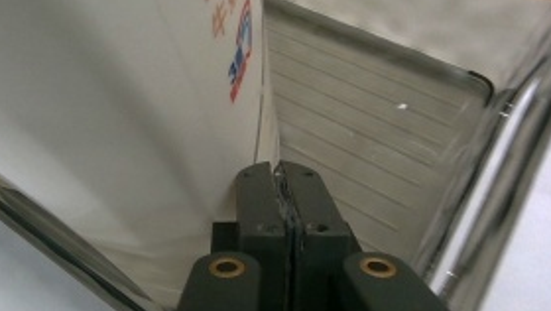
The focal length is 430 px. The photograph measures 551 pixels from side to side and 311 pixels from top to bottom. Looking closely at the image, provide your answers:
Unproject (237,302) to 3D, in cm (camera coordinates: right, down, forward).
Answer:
(-0.6, 2.1, 6.1)

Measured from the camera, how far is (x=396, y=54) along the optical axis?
0.643 feet

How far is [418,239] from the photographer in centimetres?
15.9

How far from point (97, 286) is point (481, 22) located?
0.573ft

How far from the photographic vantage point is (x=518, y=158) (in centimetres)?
9.4

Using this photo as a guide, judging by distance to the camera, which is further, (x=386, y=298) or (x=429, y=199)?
(x=429, y=199)

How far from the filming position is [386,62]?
195mm

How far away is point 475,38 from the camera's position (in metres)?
0.177

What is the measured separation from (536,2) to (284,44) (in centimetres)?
9.7

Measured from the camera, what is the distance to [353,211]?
0.164 meters

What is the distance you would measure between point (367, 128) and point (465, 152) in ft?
0.125

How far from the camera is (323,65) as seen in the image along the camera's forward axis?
196mm

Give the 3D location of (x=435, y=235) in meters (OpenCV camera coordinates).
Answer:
(0.057, 0.029, 0.159)

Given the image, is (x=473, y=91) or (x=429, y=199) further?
(x=473, y=91)

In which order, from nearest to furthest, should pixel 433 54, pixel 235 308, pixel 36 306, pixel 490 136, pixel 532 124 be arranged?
1. pixel 235 308
2. pixel 532 124
3. pixel 36 306
4. pixel 490 136
5. pixel 433 54

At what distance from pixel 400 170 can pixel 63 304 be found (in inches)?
5.43

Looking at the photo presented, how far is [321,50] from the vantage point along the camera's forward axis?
0.199 m

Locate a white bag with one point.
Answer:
[67, 85]
